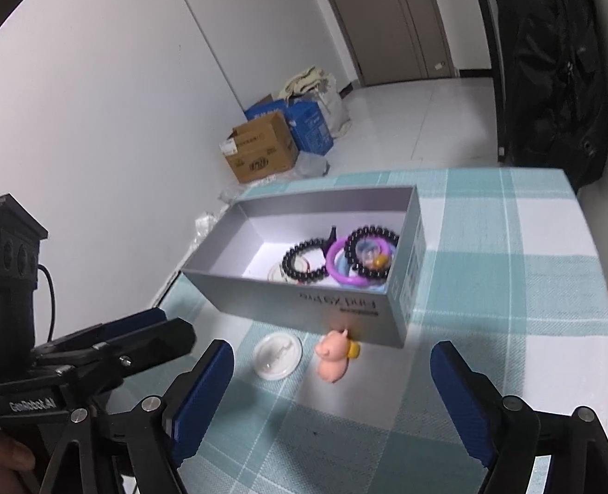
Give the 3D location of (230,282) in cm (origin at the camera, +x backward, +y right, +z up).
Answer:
(-20.2, -5.4, -2.5)

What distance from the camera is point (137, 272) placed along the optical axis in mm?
939

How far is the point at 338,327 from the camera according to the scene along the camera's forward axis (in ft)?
0.602

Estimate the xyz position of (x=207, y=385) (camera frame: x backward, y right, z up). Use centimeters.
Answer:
(-8.1, -3.2, -4.4)

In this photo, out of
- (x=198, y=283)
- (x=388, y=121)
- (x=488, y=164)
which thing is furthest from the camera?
(x=388, y=121)

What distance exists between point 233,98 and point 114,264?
931mm

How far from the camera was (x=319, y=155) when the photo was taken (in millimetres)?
1398

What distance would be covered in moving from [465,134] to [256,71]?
1135 mm

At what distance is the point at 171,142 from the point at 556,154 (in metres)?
1.193

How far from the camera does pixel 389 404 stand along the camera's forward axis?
0.485ft

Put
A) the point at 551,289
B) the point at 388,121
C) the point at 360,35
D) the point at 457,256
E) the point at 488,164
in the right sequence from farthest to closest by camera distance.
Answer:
the point at 360,35 → the point at 388,121 → the point at 488,164 → the point at 457,256 → the point at 551,289

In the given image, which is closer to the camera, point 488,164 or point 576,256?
point 576,256

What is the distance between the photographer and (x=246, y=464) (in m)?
0.150

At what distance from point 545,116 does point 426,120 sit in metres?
1.247

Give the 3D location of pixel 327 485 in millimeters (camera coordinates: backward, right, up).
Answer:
(-123, 10, -139)

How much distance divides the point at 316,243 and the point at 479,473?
23.2 centimetres

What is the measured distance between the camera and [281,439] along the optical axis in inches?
6.15

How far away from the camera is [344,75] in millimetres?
2198

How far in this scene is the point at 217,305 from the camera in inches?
10.22

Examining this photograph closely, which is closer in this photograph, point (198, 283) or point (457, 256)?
point (457, 256)

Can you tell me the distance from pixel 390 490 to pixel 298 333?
0.442ft

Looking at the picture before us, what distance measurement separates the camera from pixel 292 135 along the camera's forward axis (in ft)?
3.973

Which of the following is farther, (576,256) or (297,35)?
(297,35)
